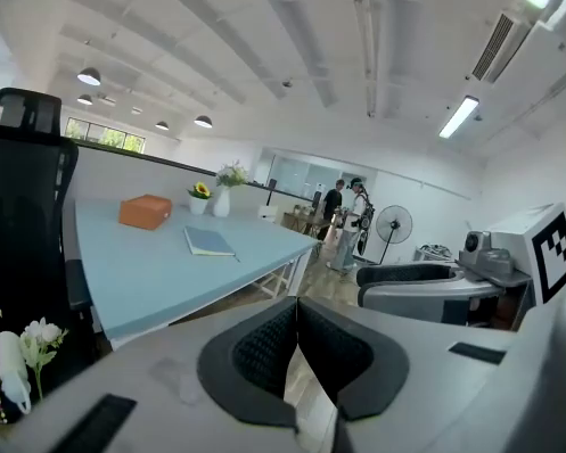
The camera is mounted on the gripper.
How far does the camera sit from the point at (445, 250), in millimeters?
2626 millimeters.
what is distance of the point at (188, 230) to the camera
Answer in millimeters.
636 millimeters.
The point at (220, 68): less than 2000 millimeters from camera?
No.
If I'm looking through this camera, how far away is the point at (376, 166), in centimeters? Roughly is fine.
343 centimeters.
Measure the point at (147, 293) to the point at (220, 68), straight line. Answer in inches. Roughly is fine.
199 inches.
